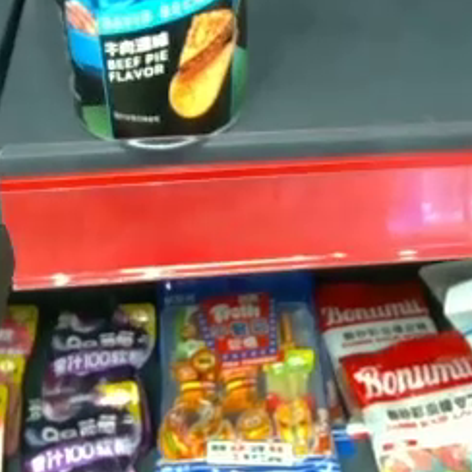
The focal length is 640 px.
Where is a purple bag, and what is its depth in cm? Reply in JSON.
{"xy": [84, 432], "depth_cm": 57.8}
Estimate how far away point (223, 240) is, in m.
0.225
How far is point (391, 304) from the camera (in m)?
0.669
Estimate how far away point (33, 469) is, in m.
0.557
